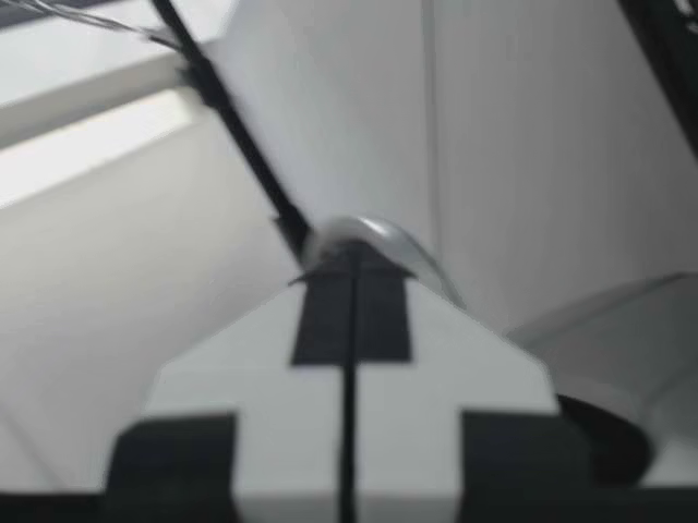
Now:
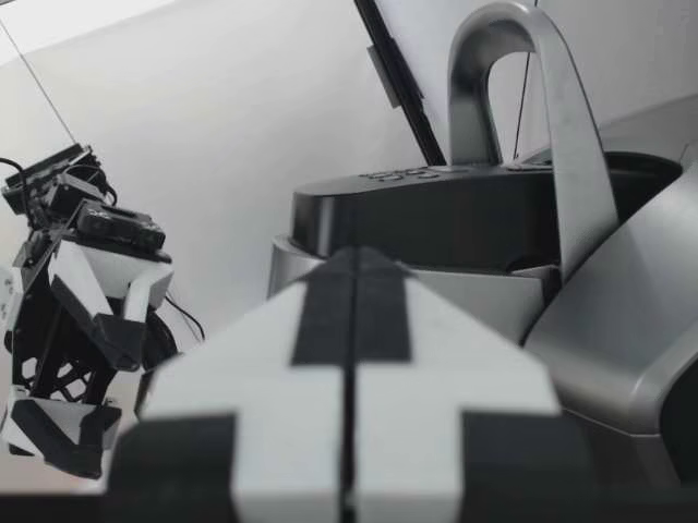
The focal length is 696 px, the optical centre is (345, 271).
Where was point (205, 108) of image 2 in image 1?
[98, 294]
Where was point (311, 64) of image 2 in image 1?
[213, 240]
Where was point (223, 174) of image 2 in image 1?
[121, 366]
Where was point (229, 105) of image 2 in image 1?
[125, 289]
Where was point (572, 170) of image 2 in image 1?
hidden
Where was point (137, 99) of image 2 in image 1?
[20, 290]
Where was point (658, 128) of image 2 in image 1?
[606, 348]
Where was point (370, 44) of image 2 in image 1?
[276, 214]
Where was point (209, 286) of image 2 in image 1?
hidden
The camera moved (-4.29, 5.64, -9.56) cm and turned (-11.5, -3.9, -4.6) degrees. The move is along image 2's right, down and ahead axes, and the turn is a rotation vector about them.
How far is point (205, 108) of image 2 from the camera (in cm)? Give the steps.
Match in image 1: (98, 294)
Lens distortion: small
Corrected for the turn = (98, 294) rotated by (11.5, 3.9, 4.6) degrees = (151, 136)
Parallax in x = 151 - 205 = -54 px
Pixels from centre = 151 - 345 = -194 px
Depth = (focal length * move right - pixels from centre * move ahead) / parallax = (696 * (-4.29) - (-194) * (-9.56)) / (-54) = (-2985.84 - 1854.64) / (-54) = -4840.48 / (-54) = 89.6 cm
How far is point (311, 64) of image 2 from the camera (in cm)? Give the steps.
Match in image 1: (213, 240)
Lens distortion: small
Corrected for the turn = (213, 240) rotated by (11.5, 3.9, 4.6) degrees = (267, 89)
Parallax in x = 267 - 311 = -44 px
Pixels from centre = 267 - 345 = -78 px
Depth = (focal length * move right - pixels from centre * move ahead) / parallax = (696 * (-4.29) - (-78) * (-9.56)) / (-44) = (-2985.84 - 745.68) / (-44) = -3731.52 / (-44) = 84.8 cm
